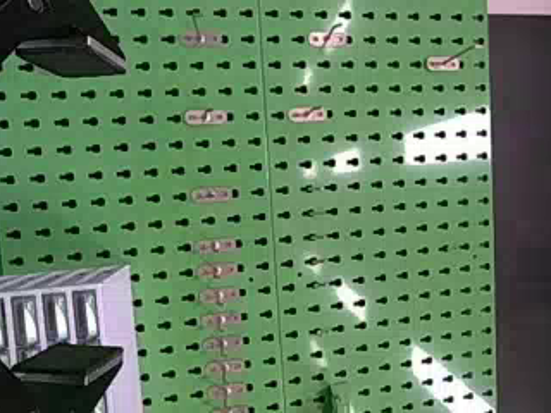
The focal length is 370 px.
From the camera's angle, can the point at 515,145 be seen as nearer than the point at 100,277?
No

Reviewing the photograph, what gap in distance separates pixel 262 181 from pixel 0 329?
1.550 ft

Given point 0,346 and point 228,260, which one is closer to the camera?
point 0,346

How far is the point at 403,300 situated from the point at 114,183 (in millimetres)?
642

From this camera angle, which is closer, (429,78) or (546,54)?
(429,78)

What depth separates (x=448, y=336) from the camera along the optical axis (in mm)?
814

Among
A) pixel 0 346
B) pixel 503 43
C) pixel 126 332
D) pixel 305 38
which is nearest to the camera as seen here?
pixel 0 346

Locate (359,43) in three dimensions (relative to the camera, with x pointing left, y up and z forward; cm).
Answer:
(-17.1, 33.3, 74.9)

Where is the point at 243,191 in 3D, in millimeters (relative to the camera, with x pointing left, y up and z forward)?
(61, 29, 743)

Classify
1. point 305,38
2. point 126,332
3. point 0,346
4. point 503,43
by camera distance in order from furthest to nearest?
point 503,43
point 305,38
point 126,332
point 0,346

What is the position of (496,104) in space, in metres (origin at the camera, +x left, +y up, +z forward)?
(-0.537, 0.249, 0.862)

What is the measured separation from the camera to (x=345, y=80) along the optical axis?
75.0cm

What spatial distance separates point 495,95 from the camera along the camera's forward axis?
86.1cm

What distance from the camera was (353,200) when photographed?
76.5 centimetres

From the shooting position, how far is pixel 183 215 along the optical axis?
73.3 cm

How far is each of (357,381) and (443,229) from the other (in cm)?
37.9

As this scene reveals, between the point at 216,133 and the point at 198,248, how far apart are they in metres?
0.227

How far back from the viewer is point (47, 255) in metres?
0.717

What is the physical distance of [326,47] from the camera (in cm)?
74.4

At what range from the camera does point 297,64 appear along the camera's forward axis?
0.760 m

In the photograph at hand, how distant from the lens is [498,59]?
0.858m

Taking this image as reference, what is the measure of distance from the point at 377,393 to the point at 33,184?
2.640 ft

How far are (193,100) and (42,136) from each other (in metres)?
0.279
